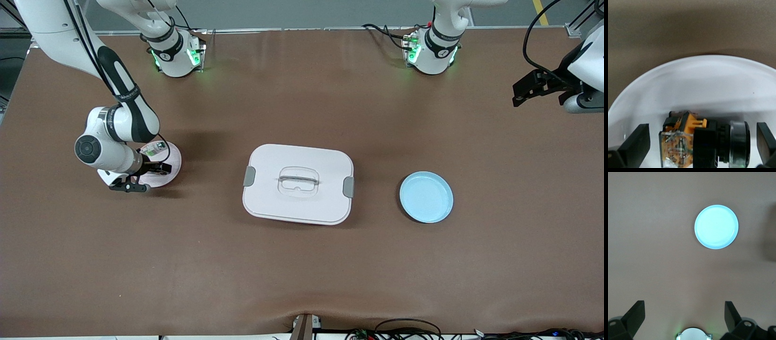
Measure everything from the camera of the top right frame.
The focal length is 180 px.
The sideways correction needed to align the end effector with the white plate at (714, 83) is 10 mm to the right.
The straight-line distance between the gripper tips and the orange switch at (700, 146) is 34 mm.
